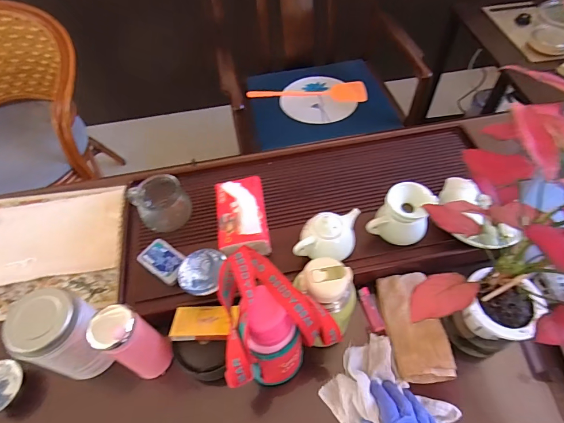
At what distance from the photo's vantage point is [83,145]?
133.7 cm

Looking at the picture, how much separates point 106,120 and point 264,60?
1.32 m

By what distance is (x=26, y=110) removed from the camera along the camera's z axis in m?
1.31

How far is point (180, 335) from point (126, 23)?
6.771ft

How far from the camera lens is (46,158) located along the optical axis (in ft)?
4.22

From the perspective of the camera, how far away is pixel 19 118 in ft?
4.29

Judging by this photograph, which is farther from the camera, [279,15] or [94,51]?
[94,51]

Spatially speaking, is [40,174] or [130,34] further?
[130,34]

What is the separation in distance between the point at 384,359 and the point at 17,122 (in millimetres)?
1439

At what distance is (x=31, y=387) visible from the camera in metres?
0.61

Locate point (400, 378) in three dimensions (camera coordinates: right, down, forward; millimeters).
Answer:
(183, 258, 561)

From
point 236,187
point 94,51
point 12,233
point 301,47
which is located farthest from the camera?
point 94,51

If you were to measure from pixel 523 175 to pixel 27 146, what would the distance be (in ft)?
4.86

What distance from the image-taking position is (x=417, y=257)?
646 mm

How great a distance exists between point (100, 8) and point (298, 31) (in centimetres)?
122.1

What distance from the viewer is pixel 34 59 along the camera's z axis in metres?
1.31

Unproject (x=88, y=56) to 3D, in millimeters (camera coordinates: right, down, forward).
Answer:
(-1090, -879, 2050)

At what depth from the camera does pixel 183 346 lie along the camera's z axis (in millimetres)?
557

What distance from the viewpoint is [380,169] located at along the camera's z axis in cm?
75.6

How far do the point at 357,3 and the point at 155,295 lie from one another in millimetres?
1293

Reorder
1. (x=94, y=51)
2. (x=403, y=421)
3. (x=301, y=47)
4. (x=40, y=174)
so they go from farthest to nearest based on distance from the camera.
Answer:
(x=94, y=51) → (x=301, y=47) → (x=40, y=174) → (x=403, y=421)

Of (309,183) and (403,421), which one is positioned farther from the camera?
(309,183)

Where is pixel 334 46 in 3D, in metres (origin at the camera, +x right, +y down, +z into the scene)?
(0.211, -0.662, 1.454)
